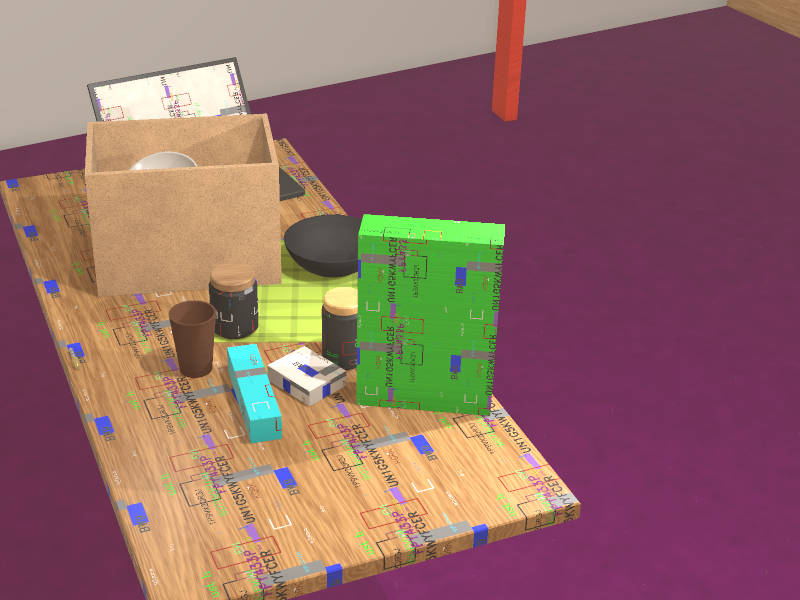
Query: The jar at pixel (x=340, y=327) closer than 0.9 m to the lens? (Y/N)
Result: N
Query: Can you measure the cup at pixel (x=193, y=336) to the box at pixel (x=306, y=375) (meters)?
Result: 0.17
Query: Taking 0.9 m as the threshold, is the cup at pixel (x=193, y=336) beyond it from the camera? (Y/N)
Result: Y
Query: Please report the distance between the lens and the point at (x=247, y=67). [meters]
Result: 4.68
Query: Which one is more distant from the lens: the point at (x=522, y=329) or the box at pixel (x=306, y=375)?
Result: point at (x=522, y=329)
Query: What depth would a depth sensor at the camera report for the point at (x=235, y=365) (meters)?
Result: 1.92
